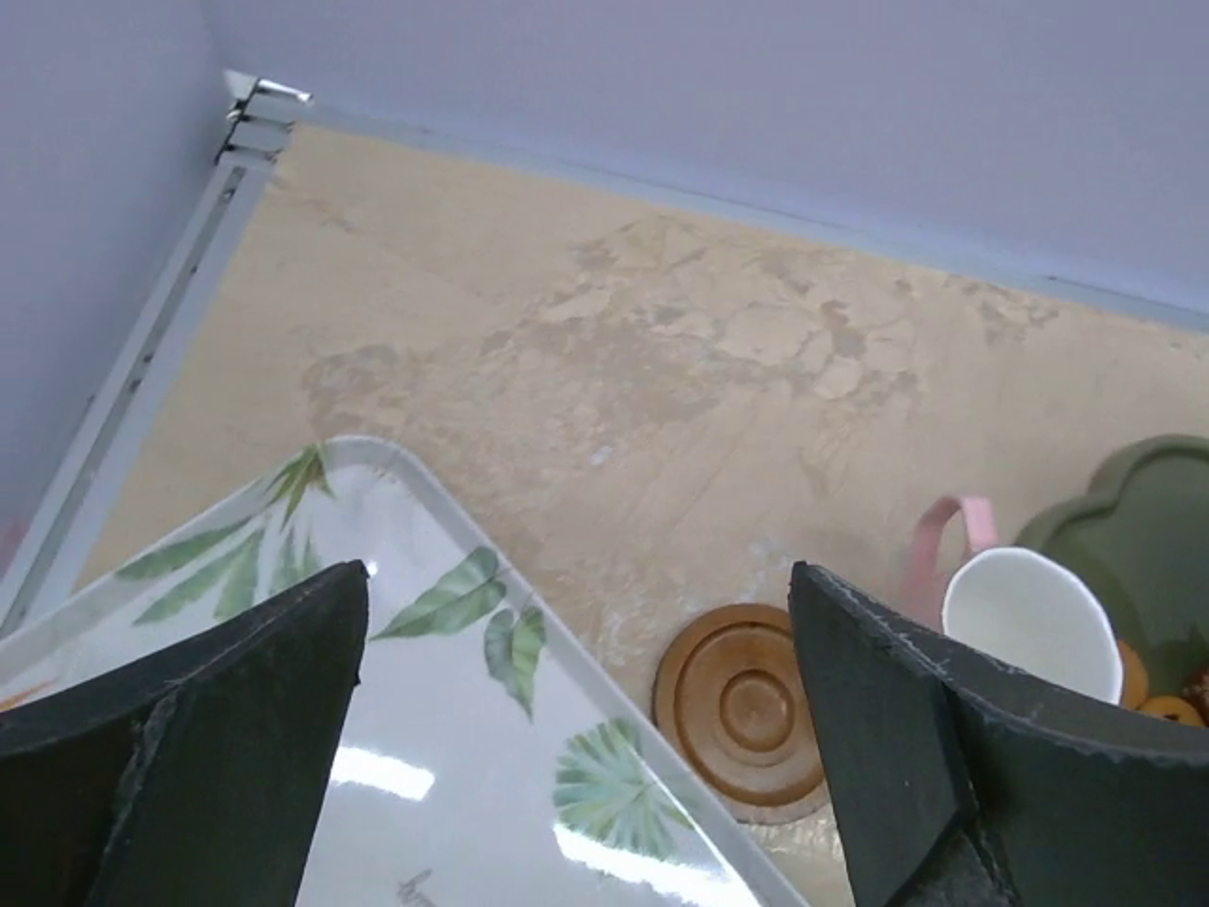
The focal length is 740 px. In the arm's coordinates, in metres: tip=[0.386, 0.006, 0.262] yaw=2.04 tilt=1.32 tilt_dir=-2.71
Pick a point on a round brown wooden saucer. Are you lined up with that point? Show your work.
Round brown wooden saucer: at (732, 709)
Spot straight below the gripper: (519, 732)
Offset right in the picture ~ 0.109 m
Offset up in the picture ~ 0.014 m
Picture right, in the arm's axes = (cos(yaw), sin(yaw)) = (cos(2.04), sin(2.04)) = (-0.452, 0.892)
Picture up, in the arm's axes = (-sin(yaw), cos(yaw)) = (-0.892, -0.452)
Move = offset right * picture right + offset up * picture up = 0.109 * (-0.452, 0.892) + 0.014 * (-0.892, -0.452) = (-0.062, 0.091) m
Target = tip + move = (0.386, 0.006) + (-0.062, 0.091) = (0.324, 0.097) m
Length of the move = sqrt((-0.062)**2 + 0.091**2) = 0.110 m
Lined up (within 0.02 m)? 0.110 >= 0.02, so no
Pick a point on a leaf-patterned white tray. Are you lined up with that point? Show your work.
Leaf-patterned white tray: at (501, 775)
Spot straight below the gripper: (519, 732)
Offset right in the picture ~ -0.008 m
Offset up in the picture ~ -0.020 m
Picture right, in the arm's axes = (cos(yaw), sin(yaw)) = (cos(2.04), sin(2.04)) = (-0.452, 0.892)
Picture up, in the arm's axes = (-sin(yaw), cos(yaw)) = (-0.892, -0.452)
Move = offset right * picture right + offset up * picture up = -0.008 * (-0.452, 0.892) + (-0.020) * (-0.892, -0.452) = (0.021, 0.002) m
Target = tip + move = (0.386, 0.006) + (0.021, 0.002) = (0.407, 0.008) m
Length of the move = sqrt(0.021**2 + 0.002**2) = 0.021 m
Lined up (within 0.02 m)? 0.021 >= 0.02, so no
